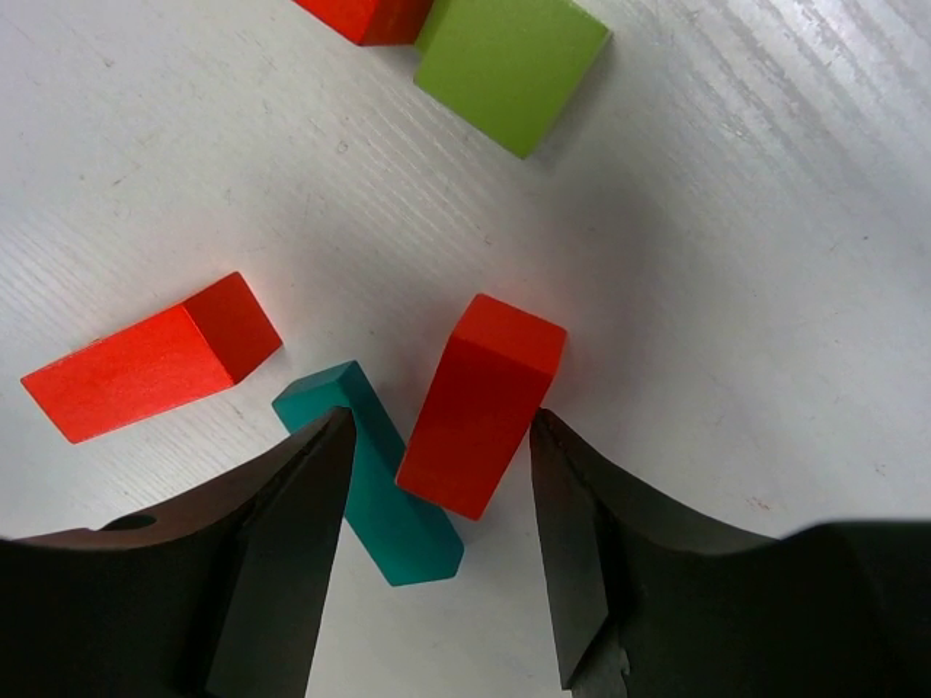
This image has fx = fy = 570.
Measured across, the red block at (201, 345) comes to 24 mm.
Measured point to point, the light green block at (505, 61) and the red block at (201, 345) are 101 mm apart.
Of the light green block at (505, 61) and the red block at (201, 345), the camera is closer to the light green block.
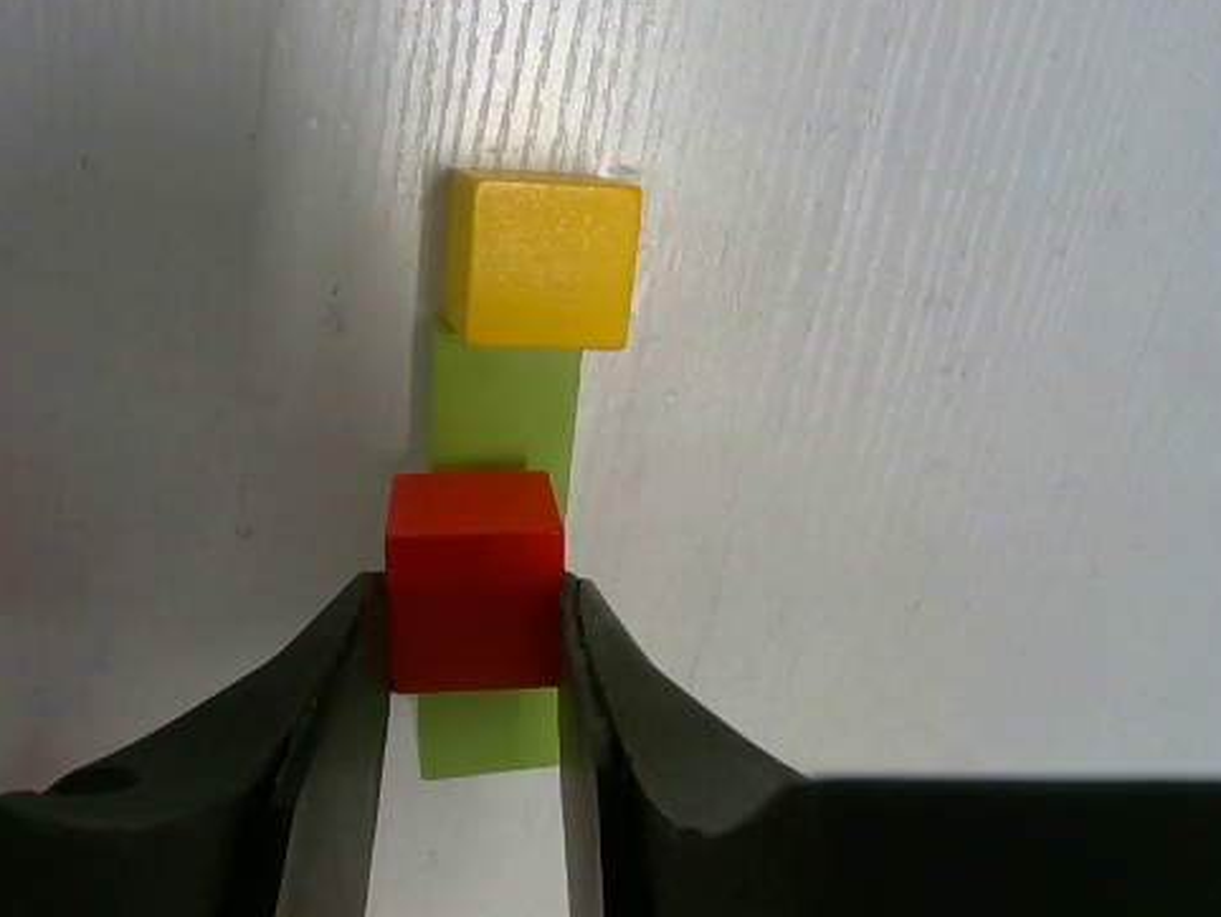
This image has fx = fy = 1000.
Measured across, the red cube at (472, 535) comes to 26 mm.
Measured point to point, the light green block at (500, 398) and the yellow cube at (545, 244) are 29 mm apart.
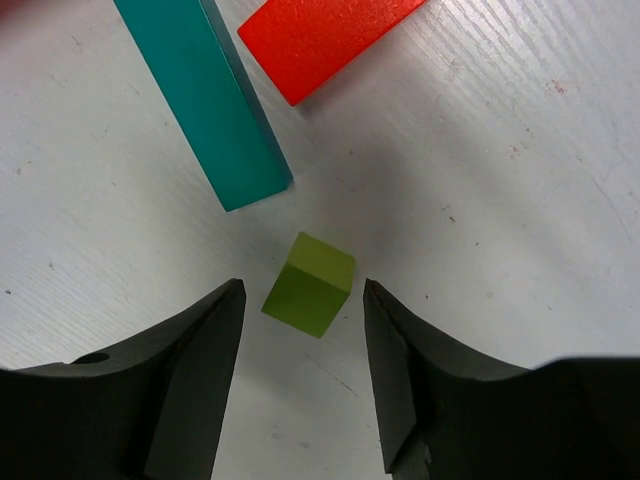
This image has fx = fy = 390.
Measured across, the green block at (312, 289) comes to 24 mm.
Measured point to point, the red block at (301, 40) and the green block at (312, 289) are 77 mm apart.
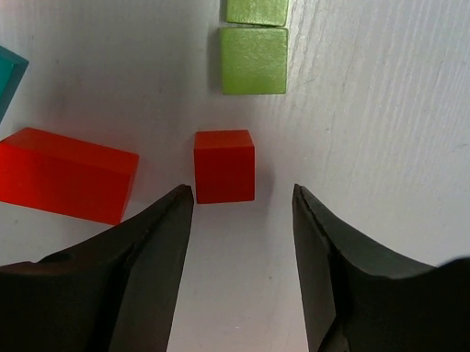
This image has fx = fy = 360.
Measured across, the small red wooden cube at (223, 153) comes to 24 mm.
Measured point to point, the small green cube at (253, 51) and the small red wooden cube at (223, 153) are 42 mm apart.
